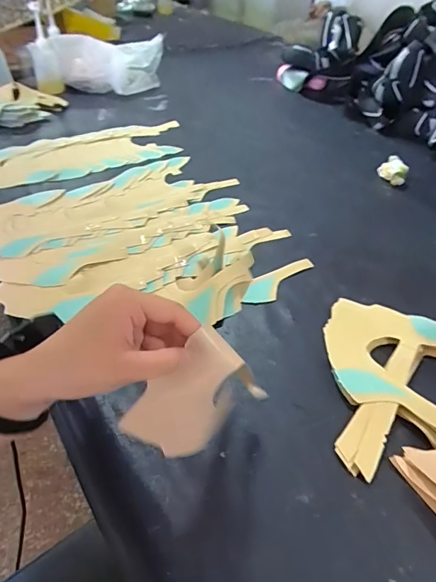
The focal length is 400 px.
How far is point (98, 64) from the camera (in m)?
1.049
